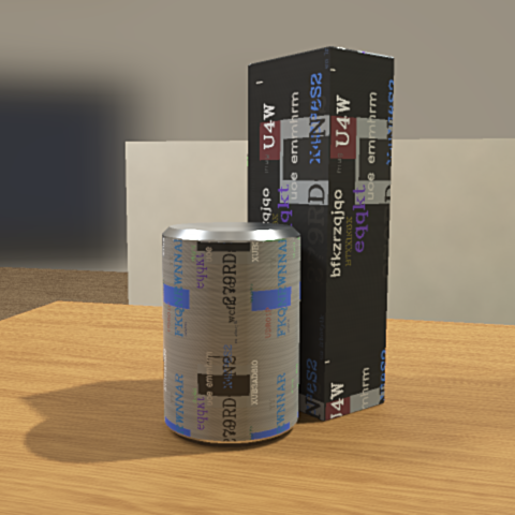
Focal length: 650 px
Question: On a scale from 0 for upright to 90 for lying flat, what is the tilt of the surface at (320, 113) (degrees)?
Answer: 0

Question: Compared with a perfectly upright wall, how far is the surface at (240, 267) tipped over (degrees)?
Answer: 0

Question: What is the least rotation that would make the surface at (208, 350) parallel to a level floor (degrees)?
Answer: 90

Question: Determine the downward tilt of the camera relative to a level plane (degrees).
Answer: 7

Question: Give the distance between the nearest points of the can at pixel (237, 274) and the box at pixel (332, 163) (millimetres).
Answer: 5

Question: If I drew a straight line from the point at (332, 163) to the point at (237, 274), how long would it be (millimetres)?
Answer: 84

